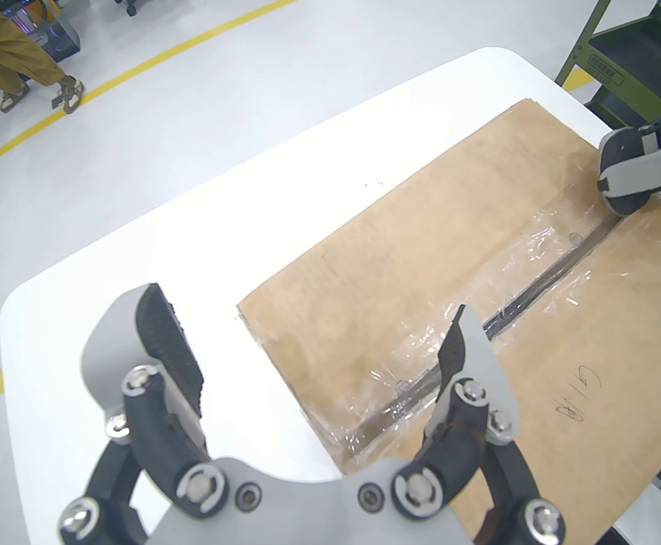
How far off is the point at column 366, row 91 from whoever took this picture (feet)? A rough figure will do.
5
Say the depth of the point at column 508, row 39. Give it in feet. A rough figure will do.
5
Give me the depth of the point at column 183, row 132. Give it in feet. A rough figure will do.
5
